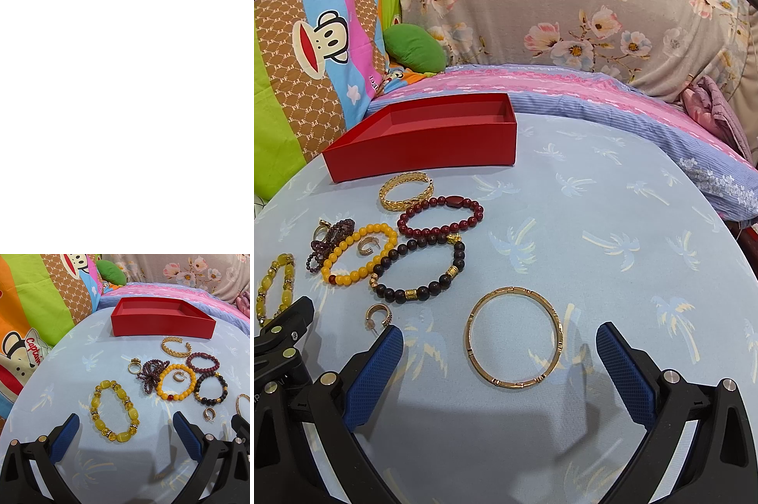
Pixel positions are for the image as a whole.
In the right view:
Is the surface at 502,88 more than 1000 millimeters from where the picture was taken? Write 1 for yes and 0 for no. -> 0
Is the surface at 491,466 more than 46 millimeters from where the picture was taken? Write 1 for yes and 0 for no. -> 1
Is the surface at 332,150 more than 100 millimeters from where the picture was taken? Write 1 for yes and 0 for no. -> 1
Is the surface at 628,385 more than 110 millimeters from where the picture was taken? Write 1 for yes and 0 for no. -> 0
